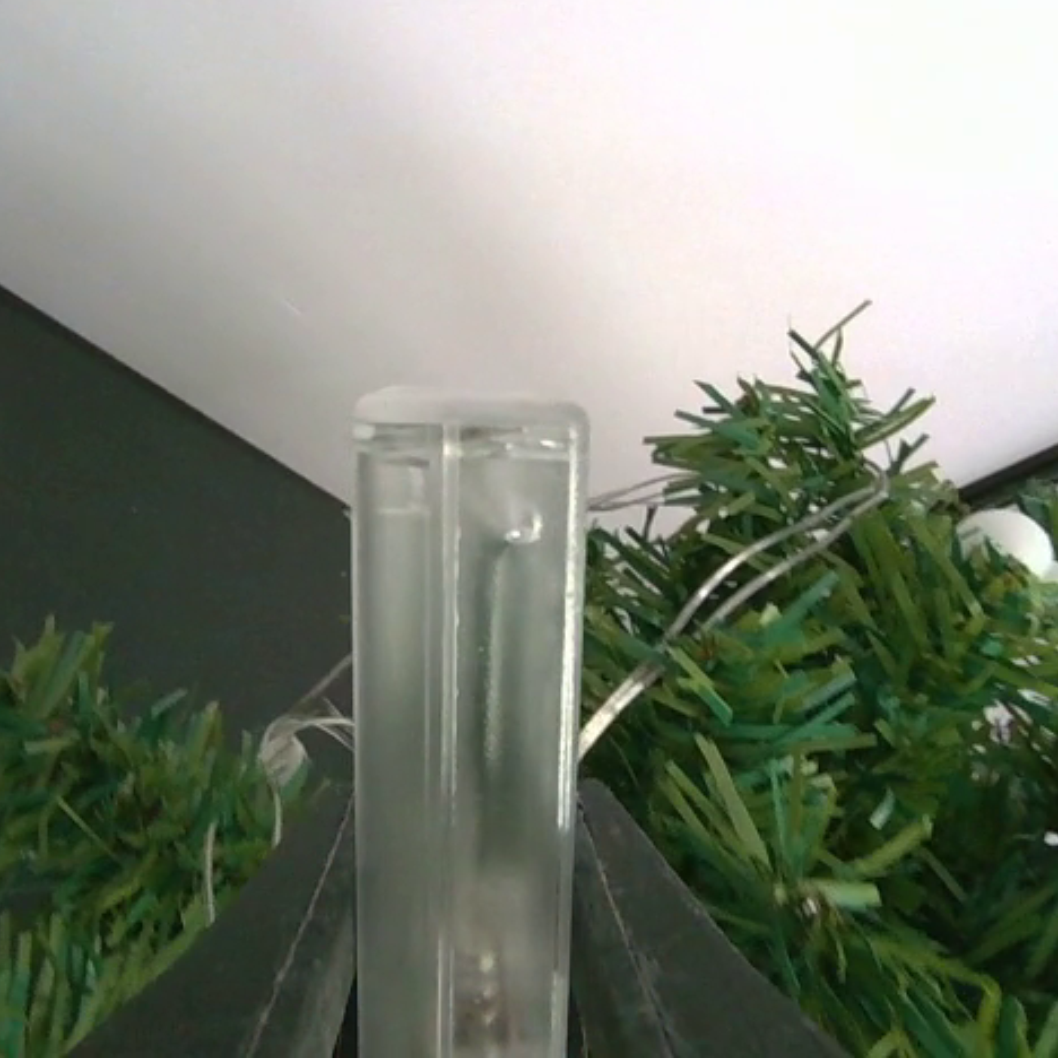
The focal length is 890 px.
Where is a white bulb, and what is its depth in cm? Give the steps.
Position in the image: (1011, 532)
Edge pixels: (958, 523), (1051, 551)
Apparent span = √((1051 - 958)² + (551 - 523)²) = 97 px
Actual span ≈ 1.5 cm
Distance from the camera = focal length · actual span / apparent span = 890 · 1.5 / 97 = 13.8 cm
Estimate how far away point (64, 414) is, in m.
0.439
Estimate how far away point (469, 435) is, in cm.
8.1
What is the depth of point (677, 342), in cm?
61.6
